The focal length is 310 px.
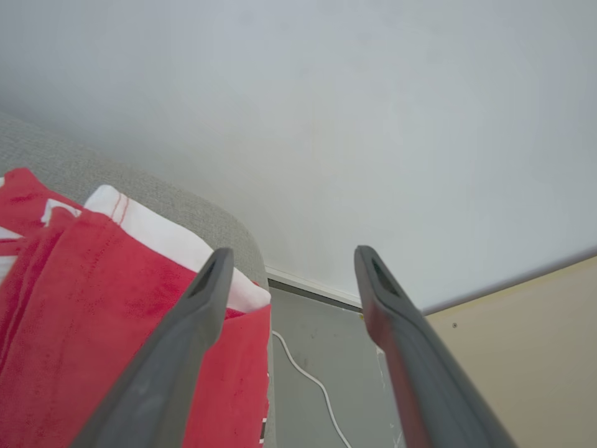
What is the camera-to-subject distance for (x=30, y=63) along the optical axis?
0.32 meters

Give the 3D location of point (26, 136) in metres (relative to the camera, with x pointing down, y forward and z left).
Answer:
(-0.067, 0.235, 0.209)

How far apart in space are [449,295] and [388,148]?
0.48m

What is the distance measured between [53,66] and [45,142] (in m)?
0.14

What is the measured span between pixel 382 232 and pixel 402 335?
0.50 m

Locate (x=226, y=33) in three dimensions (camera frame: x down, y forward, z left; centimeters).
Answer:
(-18.9, 31.5, 7.2)

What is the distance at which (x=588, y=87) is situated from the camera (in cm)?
36.4

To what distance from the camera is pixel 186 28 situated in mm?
309

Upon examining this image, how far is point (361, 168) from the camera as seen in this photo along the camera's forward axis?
451 mm

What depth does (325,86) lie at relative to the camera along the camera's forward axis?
0.36 meters

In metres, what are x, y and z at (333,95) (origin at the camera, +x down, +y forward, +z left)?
(-0.152, 0.369, -0.042)

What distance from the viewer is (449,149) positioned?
1.411 ft

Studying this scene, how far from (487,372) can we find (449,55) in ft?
2.27

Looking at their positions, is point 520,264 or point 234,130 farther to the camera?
point 520,264

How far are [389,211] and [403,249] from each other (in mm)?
120

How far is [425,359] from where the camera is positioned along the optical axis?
65mm

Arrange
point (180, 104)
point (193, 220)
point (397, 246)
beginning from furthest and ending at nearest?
1. point (397, 246)
2. point (180, 104)
3. point (193, 220)

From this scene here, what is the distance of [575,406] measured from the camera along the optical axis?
54.0 cm

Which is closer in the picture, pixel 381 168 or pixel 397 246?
pixel 381 168

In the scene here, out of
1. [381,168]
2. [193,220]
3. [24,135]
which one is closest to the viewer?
[24,135]

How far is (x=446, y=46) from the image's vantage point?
335mm

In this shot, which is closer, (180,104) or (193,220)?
(193,220)

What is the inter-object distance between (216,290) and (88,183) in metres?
0.22
